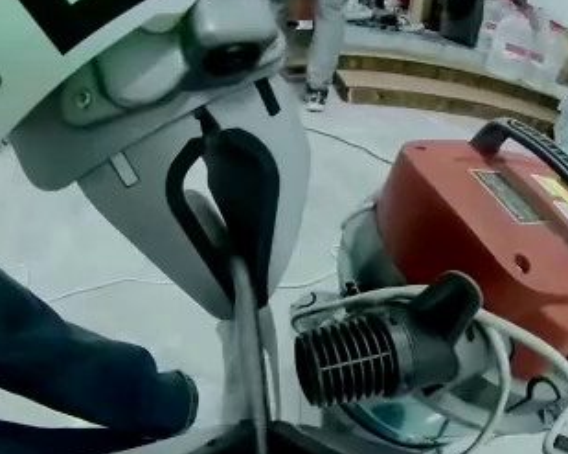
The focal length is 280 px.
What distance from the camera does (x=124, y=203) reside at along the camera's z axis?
0.093 metres

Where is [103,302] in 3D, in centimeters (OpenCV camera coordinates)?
(-47.2, 18.1, 61.7)

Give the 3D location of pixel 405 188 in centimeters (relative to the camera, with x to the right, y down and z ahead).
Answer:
(9.0, -3.1, 20.2)

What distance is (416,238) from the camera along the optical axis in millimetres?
186

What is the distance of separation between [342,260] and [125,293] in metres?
0.605

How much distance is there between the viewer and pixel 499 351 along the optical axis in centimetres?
13.3

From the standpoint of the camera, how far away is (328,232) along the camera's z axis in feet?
2.605

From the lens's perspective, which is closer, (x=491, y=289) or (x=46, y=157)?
(x=46, y=157)

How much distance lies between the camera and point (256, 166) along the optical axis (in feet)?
0.408

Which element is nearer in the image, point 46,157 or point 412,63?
point 46,157

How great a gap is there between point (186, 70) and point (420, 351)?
16.9cm

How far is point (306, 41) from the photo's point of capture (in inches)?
72.30

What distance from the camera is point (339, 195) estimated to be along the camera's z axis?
920mm

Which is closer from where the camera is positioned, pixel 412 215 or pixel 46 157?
pixel 46 157

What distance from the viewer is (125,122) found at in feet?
0.276

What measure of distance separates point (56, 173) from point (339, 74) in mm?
1843

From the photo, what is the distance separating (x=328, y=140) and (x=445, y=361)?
1157mm

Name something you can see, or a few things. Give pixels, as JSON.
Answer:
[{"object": "bag", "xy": [245, 364]}]
